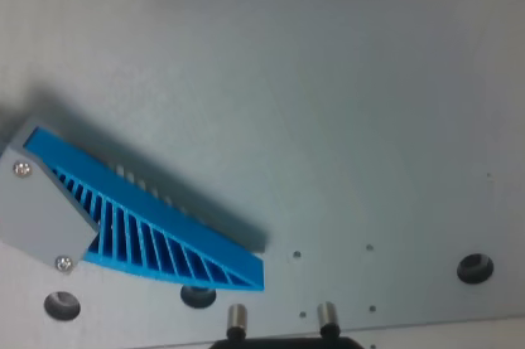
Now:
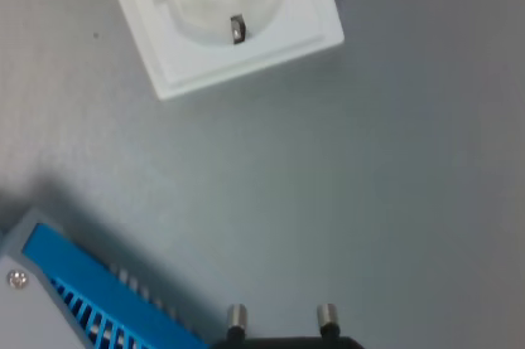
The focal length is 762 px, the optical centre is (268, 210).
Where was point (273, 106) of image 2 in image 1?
out of view
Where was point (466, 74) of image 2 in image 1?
out of view
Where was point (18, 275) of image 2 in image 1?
[22, 165]
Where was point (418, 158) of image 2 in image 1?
[363, 21]
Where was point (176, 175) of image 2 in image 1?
[150, 70]
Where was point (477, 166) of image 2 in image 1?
[418, 22]
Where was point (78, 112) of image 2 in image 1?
[56, 22]
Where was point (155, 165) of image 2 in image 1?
[131, 63]
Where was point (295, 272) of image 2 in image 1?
[272, 147]
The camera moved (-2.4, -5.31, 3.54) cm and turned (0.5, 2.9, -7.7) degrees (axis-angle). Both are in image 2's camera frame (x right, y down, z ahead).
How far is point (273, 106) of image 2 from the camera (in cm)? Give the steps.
Same point in image 1: out of view, so can't triangulate
Depth by eye ≈ 29.0 cm
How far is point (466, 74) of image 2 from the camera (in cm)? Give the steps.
Same point in image 1: out of view, so can't triangulate
Depth by eye ≈ 28.5 cm
